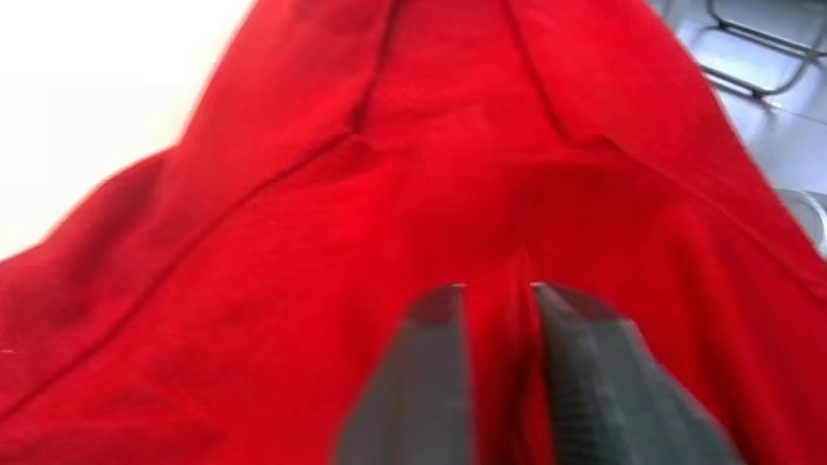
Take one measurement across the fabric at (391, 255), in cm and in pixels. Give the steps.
Physical size ≈ 18.3 cm
Endpoints: (21, 255), (814, 255)
Apparent size = 814 - 21 = 793 px
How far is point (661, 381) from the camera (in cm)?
6.9
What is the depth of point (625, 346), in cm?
7.3
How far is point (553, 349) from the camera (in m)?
0.08
